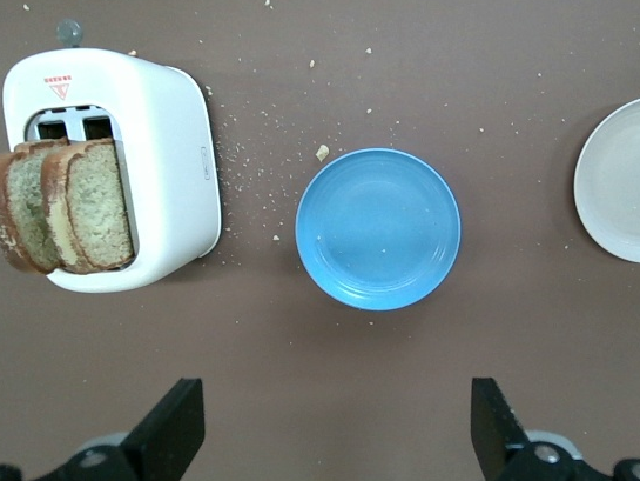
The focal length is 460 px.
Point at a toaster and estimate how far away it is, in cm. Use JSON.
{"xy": [78, 93], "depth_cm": 39.3}
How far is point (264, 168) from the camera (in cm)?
56.2
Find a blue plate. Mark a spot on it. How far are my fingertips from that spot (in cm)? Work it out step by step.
Where the fingertips would meet: pixel (339, 387), depth ~ 16.4 cm
Blue plate: pixel (378, 219), depth ~ 56.3 cm
Ahead = object depth - fingertip depth = 56.3 - 16.4 = 39.9 cm
Right of the fingertips ~ 2.4 cm
Down from the fingertips ~ -5.8 cm
Straight-line distance = sqrt(ahead**2 + right**2 + down**2) = sqrt(39.9**2 + 2.4**2 + (-5.8)**2) = 40.4 cm
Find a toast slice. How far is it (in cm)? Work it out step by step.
Location: (80, 180)
Edge pixels: (73, 144), (96, 271)
Size in pixels = sqrt((96 - 73)**2 + (271 - 144)**2) = 129 px
True size ~ 10.2 cm
Distance = focal length * true size / size in pixels = 460 * 10.2 / 129 = 36.4 cm
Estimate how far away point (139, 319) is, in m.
0.599
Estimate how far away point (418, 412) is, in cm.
60.9
